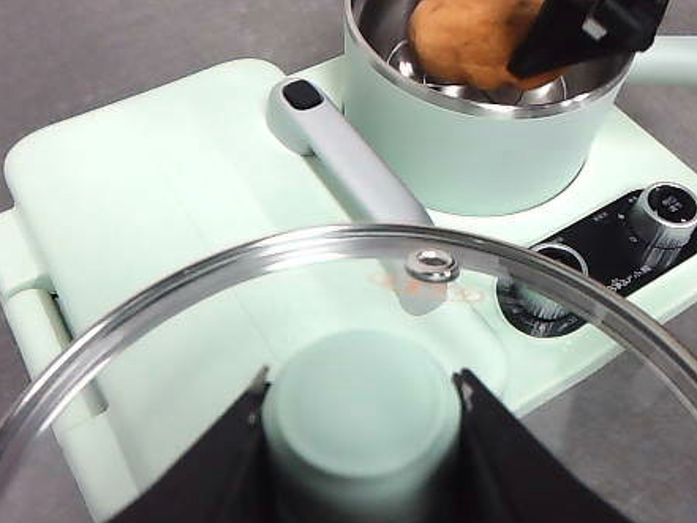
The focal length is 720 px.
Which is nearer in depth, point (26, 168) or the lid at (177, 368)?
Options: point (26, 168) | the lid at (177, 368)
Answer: the lid at (177, 368)
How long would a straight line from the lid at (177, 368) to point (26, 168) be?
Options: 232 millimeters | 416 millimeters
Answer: 232 millimeters
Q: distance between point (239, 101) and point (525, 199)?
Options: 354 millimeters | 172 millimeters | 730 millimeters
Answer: 172 millimeters
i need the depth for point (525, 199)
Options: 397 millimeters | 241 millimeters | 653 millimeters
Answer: 397 millimeters
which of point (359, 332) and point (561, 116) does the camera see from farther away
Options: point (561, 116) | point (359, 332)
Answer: point (561, 116)
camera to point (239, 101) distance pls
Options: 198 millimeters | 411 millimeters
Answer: 411 millimeters
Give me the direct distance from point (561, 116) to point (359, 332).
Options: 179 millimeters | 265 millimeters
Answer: 265 millimeters
